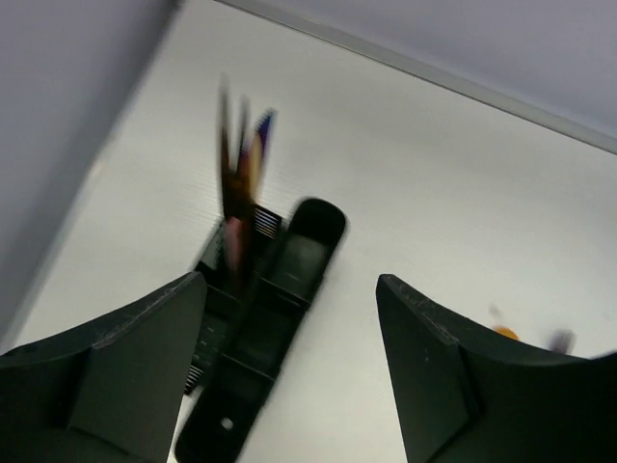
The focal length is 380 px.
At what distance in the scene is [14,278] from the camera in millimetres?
394

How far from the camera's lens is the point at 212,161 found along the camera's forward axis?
43.5cm

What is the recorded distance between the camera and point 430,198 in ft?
1.495

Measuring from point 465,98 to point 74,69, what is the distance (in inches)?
18.34

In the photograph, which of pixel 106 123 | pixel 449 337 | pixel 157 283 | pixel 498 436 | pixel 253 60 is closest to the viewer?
pixel 498 436

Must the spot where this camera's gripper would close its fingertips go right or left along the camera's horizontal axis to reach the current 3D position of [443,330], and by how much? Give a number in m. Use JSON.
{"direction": "right", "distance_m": 0.038}

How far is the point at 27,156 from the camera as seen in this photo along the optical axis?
1.235 ft

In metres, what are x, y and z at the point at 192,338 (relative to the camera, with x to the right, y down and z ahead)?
(-0.040, 0.036, 0.133)

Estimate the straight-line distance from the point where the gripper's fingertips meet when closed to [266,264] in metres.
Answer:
0.189

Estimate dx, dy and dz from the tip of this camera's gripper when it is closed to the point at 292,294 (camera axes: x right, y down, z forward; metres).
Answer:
(-0.005, 0.032, 0.169)

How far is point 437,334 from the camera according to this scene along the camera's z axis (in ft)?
0.277

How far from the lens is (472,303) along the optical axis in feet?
1.427

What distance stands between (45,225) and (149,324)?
398mm

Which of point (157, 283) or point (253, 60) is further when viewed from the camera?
point (253, 60)

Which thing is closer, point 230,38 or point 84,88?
point 84,88

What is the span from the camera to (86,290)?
15.40 inches

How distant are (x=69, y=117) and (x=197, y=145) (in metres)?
0.141

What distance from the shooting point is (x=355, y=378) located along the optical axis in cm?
40.3

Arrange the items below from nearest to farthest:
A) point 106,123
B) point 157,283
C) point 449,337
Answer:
point 449,337 → point 157,283 → point 106,123

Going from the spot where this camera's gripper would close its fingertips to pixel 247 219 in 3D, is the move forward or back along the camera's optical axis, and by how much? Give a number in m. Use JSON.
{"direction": "forward", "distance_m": 0.165}

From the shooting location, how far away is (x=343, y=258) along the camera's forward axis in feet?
1.406

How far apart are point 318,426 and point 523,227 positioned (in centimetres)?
33.8

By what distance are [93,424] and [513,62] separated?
54.5 centimetres

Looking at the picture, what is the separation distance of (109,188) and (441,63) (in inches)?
17.32

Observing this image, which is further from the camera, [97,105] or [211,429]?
[97,105]

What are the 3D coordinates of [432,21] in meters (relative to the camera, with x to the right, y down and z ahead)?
(0.151, -0.254, 0.440)

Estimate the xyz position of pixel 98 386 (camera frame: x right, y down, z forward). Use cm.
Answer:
(-4.1, 3.0, 7.4)
